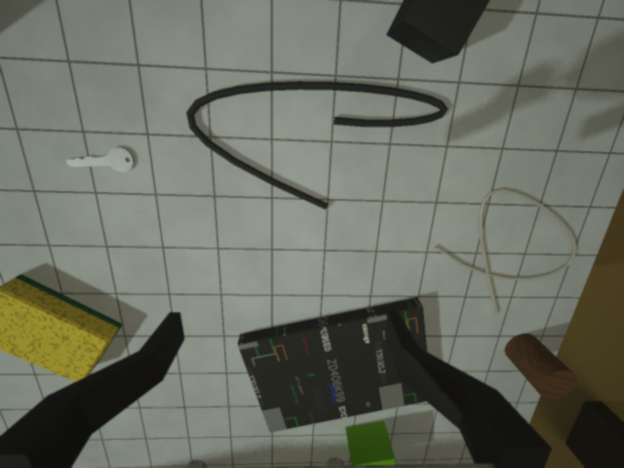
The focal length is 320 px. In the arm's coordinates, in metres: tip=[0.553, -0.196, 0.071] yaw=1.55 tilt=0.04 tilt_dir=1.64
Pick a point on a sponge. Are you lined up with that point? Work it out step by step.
Sponge: at (53, 329)
Where the gripper would land: (289, 220)
Gap right in the image ≈ -0.215 m
Gap up in the image ≈ -0.091 m
Image right, in the arm's axes = (cos(yaw), sin(yaw)) = (cos(1.55), sin(1.55)) = (0.021, 1.000)
Image up, in the arm's axes = (-sin(yaw), cos(yaw)) = (-1.000, 0.021)
Move = gap right · image right + gap up · image up = -0.215 · (0.021, 1.000) + (-0.091) · (-1.000, 0.021) = (0.086, -0.217) m
New position = tip + move = (0.553, -0.196) + (0.086, -0.217) = (0.639, -0.413) m
Length of the move = √(0.086² + (-0.217)²) = 0.233 m
Lined up (within 0.02 m)? 0.233 ≥ 0.02, so no
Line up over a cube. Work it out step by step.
Cube: at (436, 26)
Where the gripper would land: (289, 220)
Gap right in the image ≈ 0.098 m
Gap up in the image ≈ 0.144 m
Image right, in the arm's axes = (cos(yaw), sin(yaw)) = (cos(1.55), sin(1.55)) = (0.021, 1.000)
Image up, in the arm's axes = (-sin(yaw), cos(yaw)) = (-1.000, 0.021)
Move = gap right · image right + gap up · image up = 0.098 · (0.021, 1.000) + 0.144 · (-1.000, 0.021) = (-0.142, 0.101) m
New position = tip + move = (0.553, -0.196) + (-0.142, 0.101) = (0.411, -0.095) m
Length of the move = √((-0.142)² + 0.101²) = 0.174 m
Lined up before moving (within 0.02 m)? 0.174 ≥ 0.02, so no
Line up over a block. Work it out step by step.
Block: at (370, 445)
Where the gripper would land: (289, 220)
Gap right in the image ≈ 0.086 m
Gap up in the image ≈ -0.263 m
Image right, in the arm's axes = (cos(yaw), sin(yaw)) = (cos(1.55), sin(1.55)) = (0.021, 1.000)
Image up, in the arm's axes = (-sin(yaw), cos(yaw)) = (-1.000, 0.021)
Move = gap right · image right + gap up · image up = 0.086 · (0.021, 1.000) + (-0.263) · (-1.000, 0.021) = (0.265, 0.080) m
New position = tip + move = (0.553, -0.196) + (0.265, 0.080) = (0.818, -0.116) m
Length of the move = √(0.265² + 0.080²) = 0.277 m
Lined up before moving (within 0.02 m)? 0.277 ≥ 0.02, so no
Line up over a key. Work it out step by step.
Key: at (111, 160)
Where the gripper would land: (289, 220)
Gap right in the image ≈ -0.144 m
Gap up in the image ≈ 0.055 m
Image right, in the arm's axes = (cos(yaw), sin(yaw)) = (cos(1.55), sin(1.55)) = (0.021, 1.000)
Image up, in the arm's axes = (-sin(yaw), cos(yaw)) = (-1.000, 0.021)
Move = gap right · image right + gap up · image up = -0.144 · (0.021, 1.000) + 0.055 · (-1.000, 0.021) = (-0.058, -0.143) m
New position = tip + move = (0.553, -0.196) + (-0.058, -0.143) = (0.495, -0.339) m
Length of the move = √((-0.058)² + (-0.143)²) = 0.154 m
Lined up before moving (within 0.02 m)? 0.154 ≥ 0.02, so no
